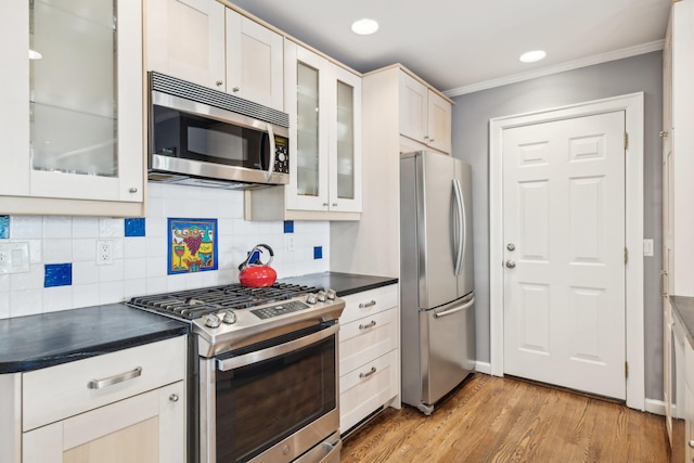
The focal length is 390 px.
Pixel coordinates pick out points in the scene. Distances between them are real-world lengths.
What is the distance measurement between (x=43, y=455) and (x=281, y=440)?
0.89m

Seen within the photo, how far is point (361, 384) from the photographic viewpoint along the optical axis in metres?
2.36

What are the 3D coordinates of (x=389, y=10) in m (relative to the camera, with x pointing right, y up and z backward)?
(0.24, 1.24, -2.20)

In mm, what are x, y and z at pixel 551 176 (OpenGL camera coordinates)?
(1566, 424, -3014)

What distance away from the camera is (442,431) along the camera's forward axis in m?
2.42

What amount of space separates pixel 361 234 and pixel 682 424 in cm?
193

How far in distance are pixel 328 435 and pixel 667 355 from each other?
2.00 meters

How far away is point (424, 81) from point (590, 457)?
2.60 metres

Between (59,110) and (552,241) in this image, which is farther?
(552,241)

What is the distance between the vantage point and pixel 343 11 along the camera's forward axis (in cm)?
221

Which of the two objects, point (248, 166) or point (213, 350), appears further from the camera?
point (248, 166)

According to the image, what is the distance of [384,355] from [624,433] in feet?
4.92

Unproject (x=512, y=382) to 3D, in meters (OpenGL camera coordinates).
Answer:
(1.32, -1.21, -3.15)

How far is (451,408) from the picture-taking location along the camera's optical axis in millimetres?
2719

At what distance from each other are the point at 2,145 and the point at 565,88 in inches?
131

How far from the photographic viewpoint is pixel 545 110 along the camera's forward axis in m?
3.02

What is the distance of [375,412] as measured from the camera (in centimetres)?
255

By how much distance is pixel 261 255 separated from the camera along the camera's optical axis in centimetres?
255

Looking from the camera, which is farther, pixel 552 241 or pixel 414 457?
pixel 552 241

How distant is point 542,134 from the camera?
10.0ft

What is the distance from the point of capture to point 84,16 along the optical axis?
147cm

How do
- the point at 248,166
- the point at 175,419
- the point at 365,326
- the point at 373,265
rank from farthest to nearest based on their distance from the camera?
the point at 373,265 > the point at 365,326 > the point at 248,166 > the point at 175,419

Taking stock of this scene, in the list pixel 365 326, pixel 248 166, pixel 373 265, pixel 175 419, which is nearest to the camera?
pixel 175 419
